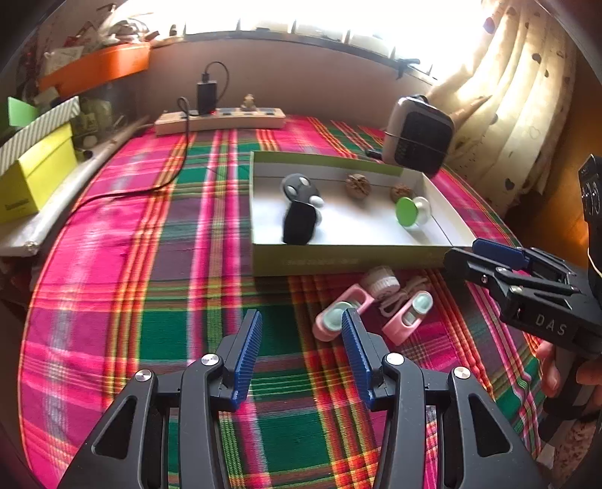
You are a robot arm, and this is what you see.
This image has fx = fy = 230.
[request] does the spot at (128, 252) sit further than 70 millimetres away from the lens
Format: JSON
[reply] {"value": true}
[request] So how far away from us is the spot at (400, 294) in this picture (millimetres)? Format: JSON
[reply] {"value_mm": 168}
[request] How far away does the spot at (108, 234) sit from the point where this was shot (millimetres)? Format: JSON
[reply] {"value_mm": 171}
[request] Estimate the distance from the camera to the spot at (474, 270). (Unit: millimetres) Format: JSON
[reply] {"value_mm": 118}
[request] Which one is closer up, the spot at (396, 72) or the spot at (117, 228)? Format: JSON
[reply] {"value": "spot at (117, 228)"}
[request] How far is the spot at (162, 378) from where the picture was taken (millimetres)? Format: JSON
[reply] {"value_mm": 67}
